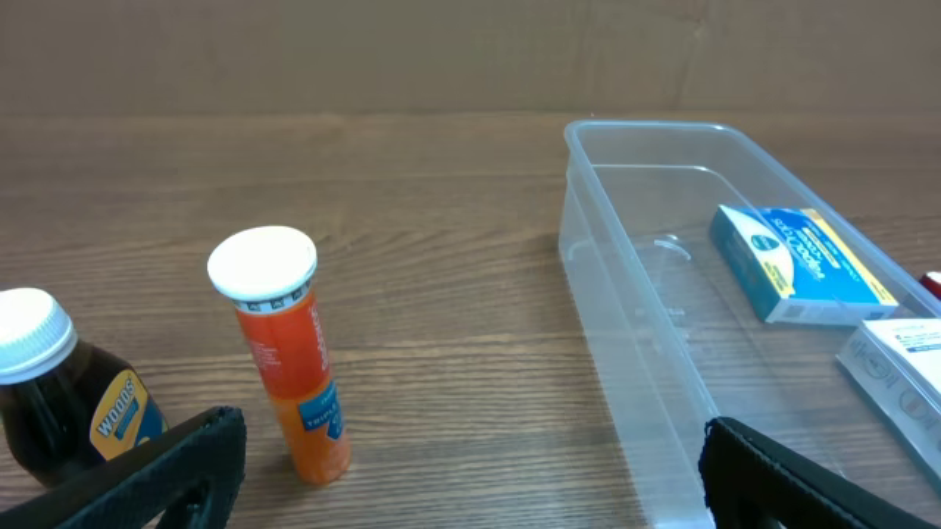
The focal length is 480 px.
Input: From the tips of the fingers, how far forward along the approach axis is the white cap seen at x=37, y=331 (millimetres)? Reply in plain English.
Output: For the fingertips to be even with the white cap seen at x=37, y=331, the arm must advance 64 mm.
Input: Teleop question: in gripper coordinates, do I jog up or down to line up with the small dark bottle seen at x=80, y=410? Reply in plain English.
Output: In the gripper's frame, the vertical direction toward the small dark bottle seen at x=80, y=410 is down.
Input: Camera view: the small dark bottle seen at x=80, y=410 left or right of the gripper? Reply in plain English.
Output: In the photo, the small dark bottle seen at x=80, y=410 is found to the left of the gripper.
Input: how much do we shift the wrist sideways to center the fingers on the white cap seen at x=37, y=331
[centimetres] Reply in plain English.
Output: The arm's lateral step to align the jaws with the white cap seen at x=37, y=331 is 14.7 cm left.
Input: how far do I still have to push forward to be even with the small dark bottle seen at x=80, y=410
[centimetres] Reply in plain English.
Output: The axial distance from the jaws to the small dark bottle seen at x=80, y=410 is 6.6 cm.
